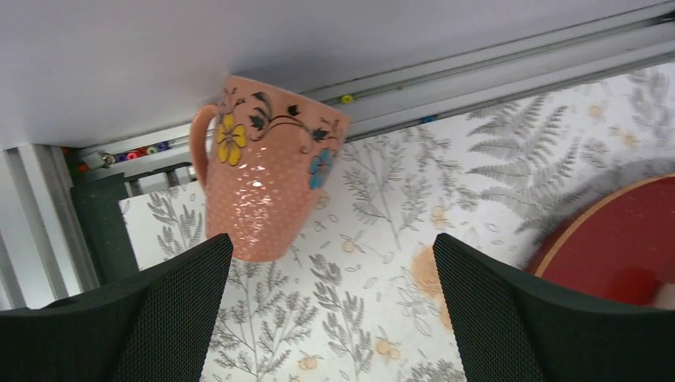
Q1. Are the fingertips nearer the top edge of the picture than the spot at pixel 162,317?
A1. yes

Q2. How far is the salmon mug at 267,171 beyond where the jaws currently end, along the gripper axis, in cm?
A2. 4.9 centimeters

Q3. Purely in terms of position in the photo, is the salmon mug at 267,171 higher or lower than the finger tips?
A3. higher

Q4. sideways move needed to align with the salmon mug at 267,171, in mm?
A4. left: 37 millimeters

